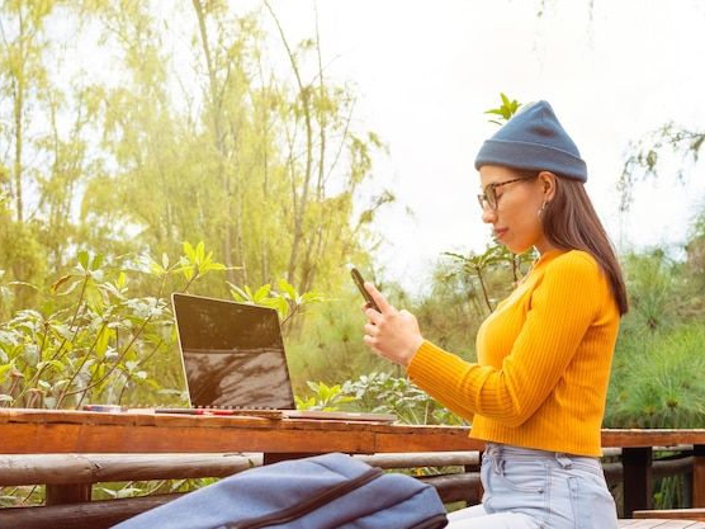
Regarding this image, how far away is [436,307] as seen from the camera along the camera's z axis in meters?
5.09

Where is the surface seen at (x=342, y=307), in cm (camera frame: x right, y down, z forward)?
(-5, 25, 556)

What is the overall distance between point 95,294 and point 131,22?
28.4 ft

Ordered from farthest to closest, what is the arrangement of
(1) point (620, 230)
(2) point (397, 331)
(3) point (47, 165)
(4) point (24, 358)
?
(3) point (47, 165)
(1) point (620, 230)
(4) point (24, 358)
(2) point (397, 331)

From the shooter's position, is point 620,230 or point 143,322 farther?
point 620,230

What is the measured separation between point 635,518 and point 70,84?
27.9 ft

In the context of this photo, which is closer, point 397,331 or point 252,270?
point 397,331

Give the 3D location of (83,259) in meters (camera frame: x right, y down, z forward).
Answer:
(-0.61, -0.01, 2.19)

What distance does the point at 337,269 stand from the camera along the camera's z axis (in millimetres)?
10862

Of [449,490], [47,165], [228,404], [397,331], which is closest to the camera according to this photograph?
[397,331]

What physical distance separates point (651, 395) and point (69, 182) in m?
7.03

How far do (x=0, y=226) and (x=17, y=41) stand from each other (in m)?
1.94

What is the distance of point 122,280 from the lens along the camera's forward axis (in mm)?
2416

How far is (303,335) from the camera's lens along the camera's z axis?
6179 mm

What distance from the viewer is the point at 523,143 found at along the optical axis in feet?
4.07

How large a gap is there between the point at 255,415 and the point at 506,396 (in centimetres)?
33

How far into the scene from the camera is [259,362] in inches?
66.9

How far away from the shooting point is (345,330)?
525 cm

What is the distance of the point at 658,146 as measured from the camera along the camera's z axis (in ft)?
18.0

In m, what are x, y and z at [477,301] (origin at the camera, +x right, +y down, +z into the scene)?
(0.64, 0.19, 4.98)

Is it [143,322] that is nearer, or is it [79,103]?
[143,322]

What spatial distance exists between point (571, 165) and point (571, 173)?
1cm

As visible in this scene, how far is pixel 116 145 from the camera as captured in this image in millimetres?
10034
